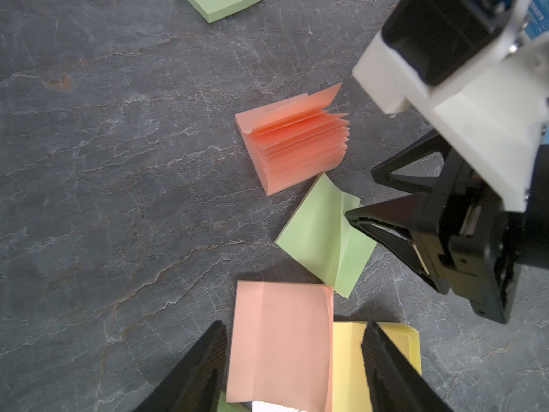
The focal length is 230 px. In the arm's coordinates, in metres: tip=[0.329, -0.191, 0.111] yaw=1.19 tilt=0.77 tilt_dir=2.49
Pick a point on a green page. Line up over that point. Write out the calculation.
Green page: at (330, 248)
Spot straight below the gripper: (263, 306)
Error right in the image ≈ 0.062 m
Error up in the image ≈ 0.043 m
Image right, in the arm's axes = (cos(yaw), sin(yaw)) = (cos(1.19), sin(1.19)) = (0.372, 0.928)
Image up, in the arm's axes = (-sin(yaw), cos(yaw)) = (-0.928, 0.372)
Move = error right × image right + error up × image up = 0.062 × (0.372, 0.928) + 0.043 × (-0.928, 0.372) = (-0.017, 0.074) m
Target = tip + move = (0.329, -0.191) + (-0.017, 0.074) = (0.312, -0.117) m
Length of the move = √((-0.017)² + 0.074²) = 0.076 m
Lined up already (within 0.02 m)? 0.076 ≥ 0.02, so no
